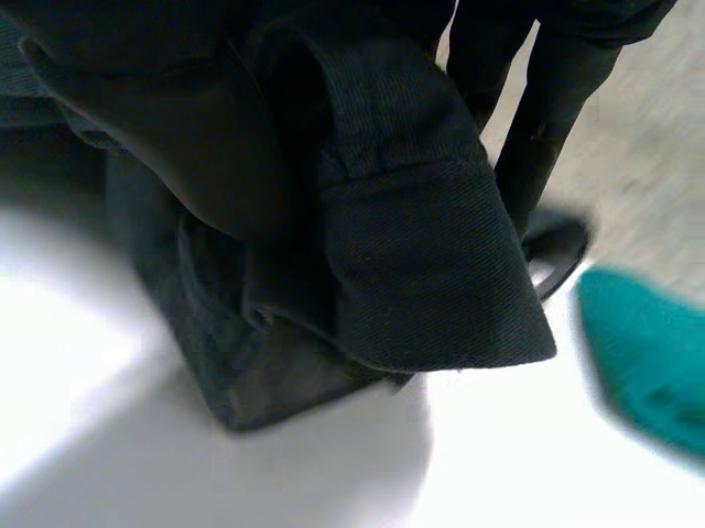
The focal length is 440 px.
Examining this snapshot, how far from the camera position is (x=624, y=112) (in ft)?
1.66

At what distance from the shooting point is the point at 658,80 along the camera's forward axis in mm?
483

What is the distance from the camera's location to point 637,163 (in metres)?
0.52

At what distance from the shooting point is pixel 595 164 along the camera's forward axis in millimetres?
534

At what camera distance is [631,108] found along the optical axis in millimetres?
501

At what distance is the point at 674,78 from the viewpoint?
18.74 inches

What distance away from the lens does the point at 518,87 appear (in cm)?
54.0

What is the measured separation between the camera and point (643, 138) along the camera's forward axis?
0.50m

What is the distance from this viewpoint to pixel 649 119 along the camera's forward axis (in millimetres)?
497

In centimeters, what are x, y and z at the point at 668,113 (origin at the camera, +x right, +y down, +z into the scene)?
(36.3, -16.7, 48.8)
